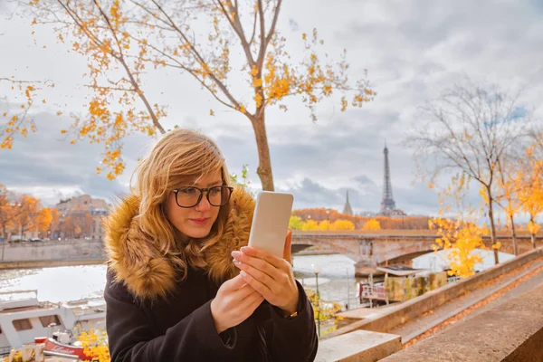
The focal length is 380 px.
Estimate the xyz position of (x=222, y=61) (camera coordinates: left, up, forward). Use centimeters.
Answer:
(72, 175, 559)

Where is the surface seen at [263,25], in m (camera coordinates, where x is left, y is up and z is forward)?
(0.10, 2.10, 5.16)

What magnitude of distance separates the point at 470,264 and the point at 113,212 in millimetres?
13975

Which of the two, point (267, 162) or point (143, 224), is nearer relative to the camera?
point (143, 224)

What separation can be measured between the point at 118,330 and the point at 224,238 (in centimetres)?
39

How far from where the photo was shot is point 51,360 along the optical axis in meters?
6.30

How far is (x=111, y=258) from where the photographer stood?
1110 mm

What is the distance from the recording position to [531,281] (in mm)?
8023

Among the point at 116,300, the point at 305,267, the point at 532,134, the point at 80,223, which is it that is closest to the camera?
the point at 116,300

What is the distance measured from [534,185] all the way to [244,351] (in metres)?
17.0

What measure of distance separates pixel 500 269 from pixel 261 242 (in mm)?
11251

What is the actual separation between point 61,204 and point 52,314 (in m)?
18.4

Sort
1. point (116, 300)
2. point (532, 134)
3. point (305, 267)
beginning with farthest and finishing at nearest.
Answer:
point (305, 267) > point (532, 134) > point (116, 300)

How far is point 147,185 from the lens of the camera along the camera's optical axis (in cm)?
114

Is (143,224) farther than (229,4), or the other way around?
(229,4)

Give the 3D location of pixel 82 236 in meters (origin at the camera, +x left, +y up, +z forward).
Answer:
(9.11, -2.69, 18.41)

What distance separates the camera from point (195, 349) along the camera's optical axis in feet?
3.07

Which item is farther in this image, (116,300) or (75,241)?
(75,241)

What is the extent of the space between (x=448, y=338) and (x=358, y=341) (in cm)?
96

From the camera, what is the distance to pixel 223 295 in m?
0.92

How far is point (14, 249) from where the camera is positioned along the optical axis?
1628 centimetres

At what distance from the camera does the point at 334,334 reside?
440 centimetres

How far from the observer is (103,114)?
5.40 m
